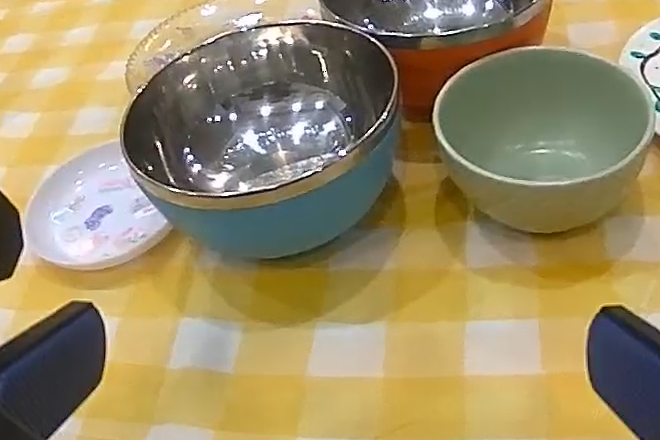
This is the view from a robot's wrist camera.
> Left or right: which way does the green bowl at (x=546, y=133) travel to reach the steel bowl at (x=262, y=138) in this shot?
[A] left [B] right
[A] left
> At a 230 mm opening, is the steel bowl at (x=262, y=138) narrow enough for the gripper fingers?
[A] No [B] Yes
[B] Yes
